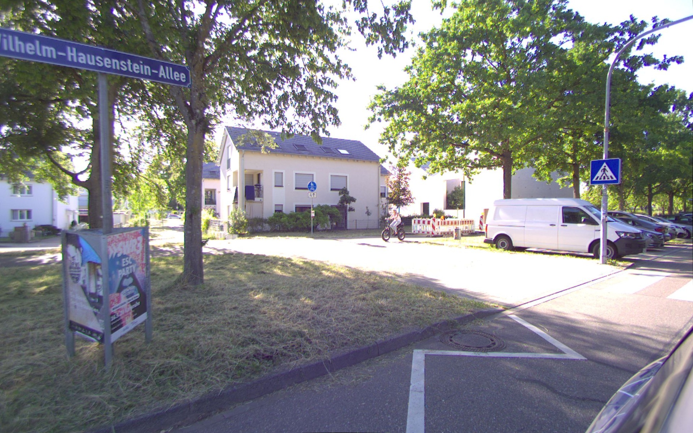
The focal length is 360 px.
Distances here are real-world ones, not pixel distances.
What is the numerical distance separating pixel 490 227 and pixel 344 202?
19.0m

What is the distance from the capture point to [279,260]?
988cm

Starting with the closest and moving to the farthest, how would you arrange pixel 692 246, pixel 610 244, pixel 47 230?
pixel 610 244 → pixel 692 246 → pixel 47 230

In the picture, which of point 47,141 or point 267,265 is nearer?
point 267,265

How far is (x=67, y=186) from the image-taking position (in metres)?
21.6

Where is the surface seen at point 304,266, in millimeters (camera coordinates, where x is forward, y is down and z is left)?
(9005, 1317, 947)

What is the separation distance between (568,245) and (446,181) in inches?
1663

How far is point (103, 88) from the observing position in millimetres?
2958

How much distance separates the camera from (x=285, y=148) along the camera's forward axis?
3321cm

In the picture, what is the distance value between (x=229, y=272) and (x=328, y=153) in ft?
92.5

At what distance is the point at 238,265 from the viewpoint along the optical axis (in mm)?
9003

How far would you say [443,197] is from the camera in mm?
53874

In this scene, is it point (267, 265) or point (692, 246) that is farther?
point (692, 246)

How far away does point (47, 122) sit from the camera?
14.3 meters

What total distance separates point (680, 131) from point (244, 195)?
45725mm

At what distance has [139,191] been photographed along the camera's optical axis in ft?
67.4

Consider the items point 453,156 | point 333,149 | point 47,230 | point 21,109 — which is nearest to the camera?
point 21,109

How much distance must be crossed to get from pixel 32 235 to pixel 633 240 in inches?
1961

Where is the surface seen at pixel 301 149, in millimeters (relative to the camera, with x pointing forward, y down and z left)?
(33796, -5684, 3848)

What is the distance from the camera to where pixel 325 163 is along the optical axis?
34712 mm

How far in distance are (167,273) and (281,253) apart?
5448mm

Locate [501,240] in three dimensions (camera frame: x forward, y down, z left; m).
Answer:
(14.66, 1.11, -6.55)

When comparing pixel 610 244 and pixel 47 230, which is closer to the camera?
pixel 610 244
